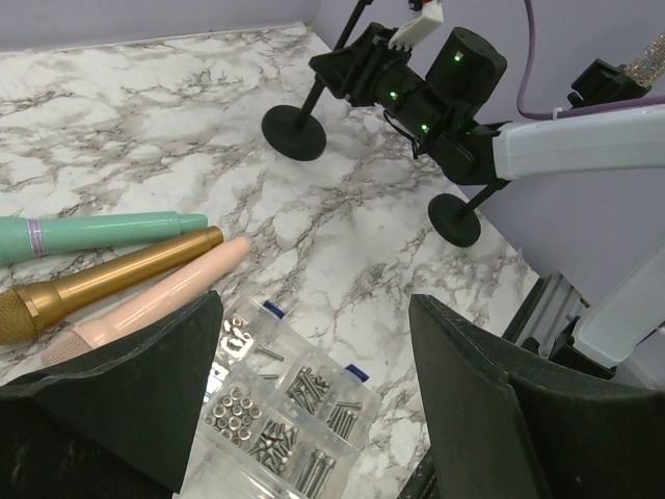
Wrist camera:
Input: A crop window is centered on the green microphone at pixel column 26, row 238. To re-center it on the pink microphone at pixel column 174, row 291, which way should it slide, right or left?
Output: right
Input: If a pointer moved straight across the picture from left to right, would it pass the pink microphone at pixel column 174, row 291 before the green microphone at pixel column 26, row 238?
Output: no
